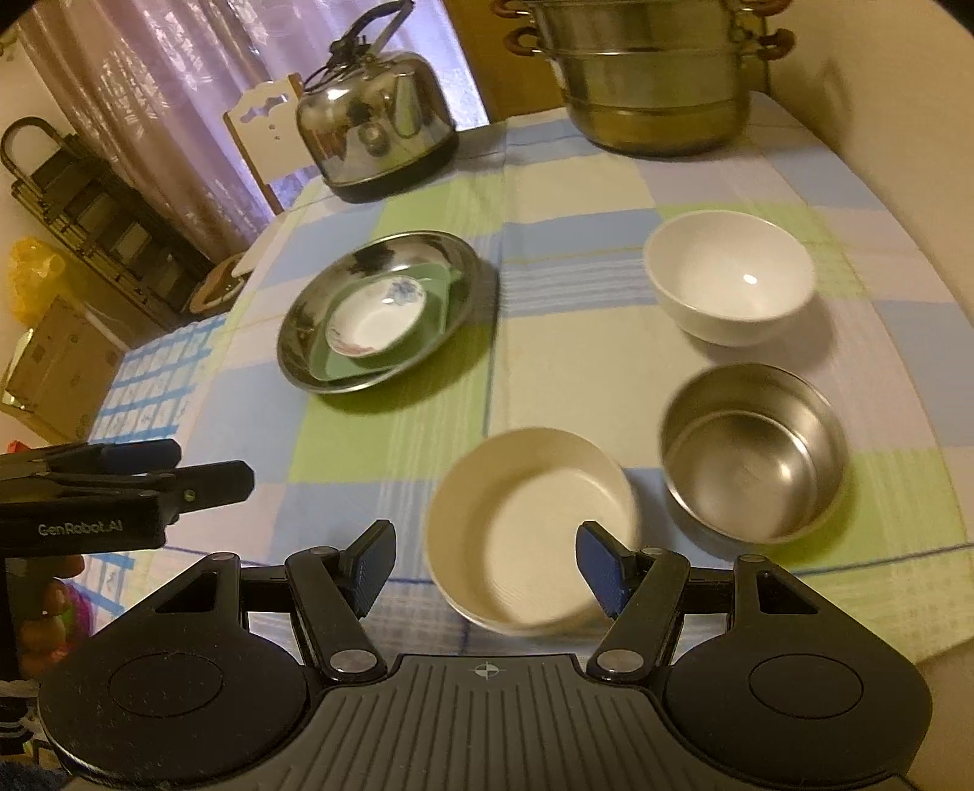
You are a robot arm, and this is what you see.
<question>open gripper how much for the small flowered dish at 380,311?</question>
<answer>10.4 centimetres</answer>
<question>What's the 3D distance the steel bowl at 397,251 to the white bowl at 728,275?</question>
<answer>32.9 centimetres</answer>
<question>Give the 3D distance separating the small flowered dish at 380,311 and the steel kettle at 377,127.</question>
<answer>29.7 centimetres</answer>
